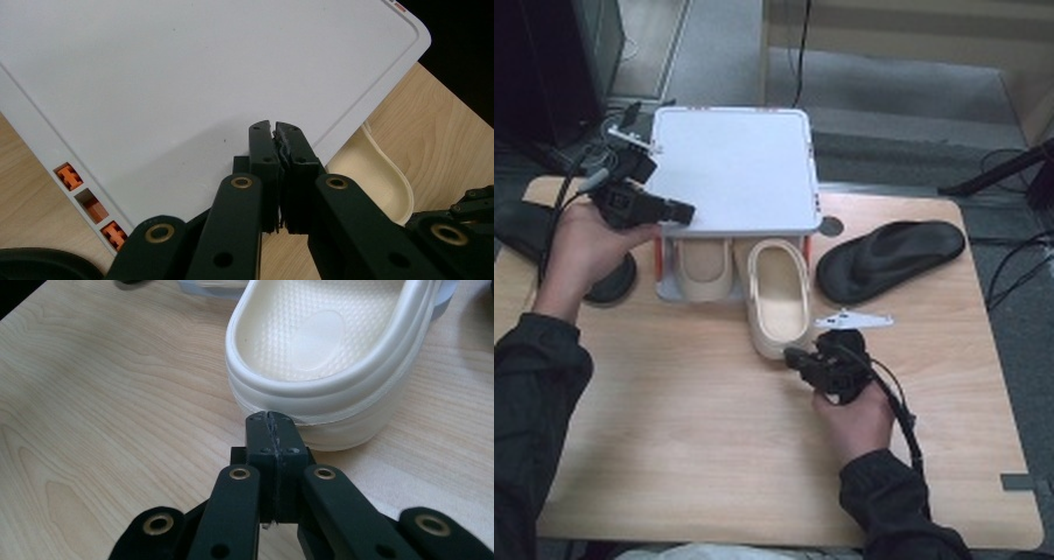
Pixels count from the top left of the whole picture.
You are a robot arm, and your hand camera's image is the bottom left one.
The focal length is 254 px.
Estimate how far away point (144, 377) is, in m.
0.216
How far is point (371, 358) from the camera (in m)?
0.084
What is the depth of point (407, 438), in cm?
13.3
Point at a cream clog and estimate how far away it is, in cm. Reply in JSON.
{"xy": [325, 350], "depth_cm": 11.2}
